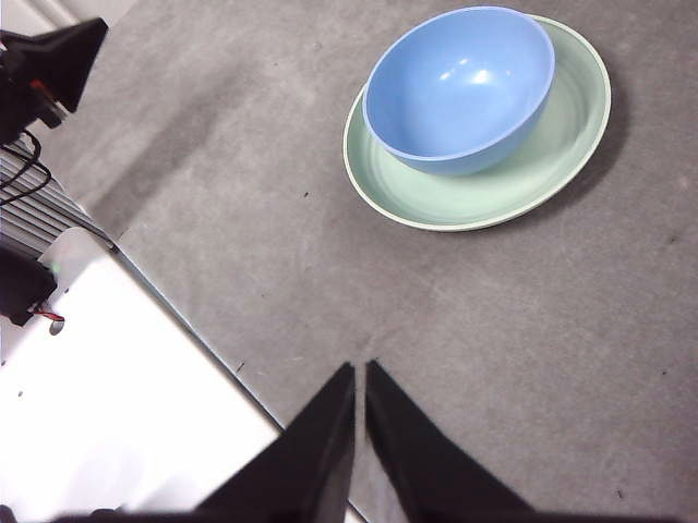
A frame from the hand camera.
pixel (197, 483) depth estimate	36.0 centimetres
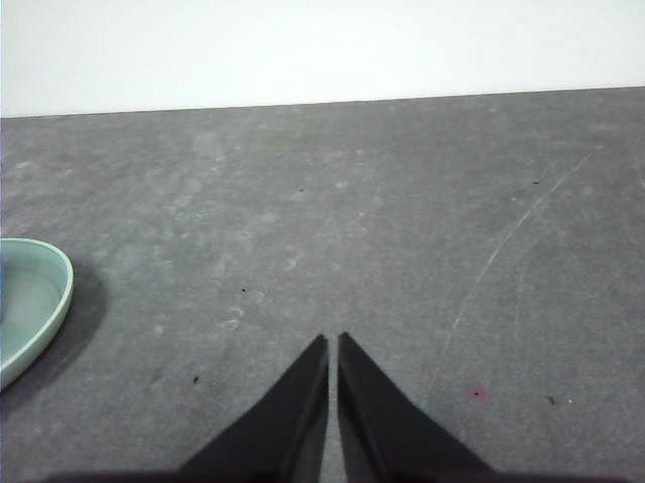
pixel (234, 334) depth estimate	29.5 centimetres
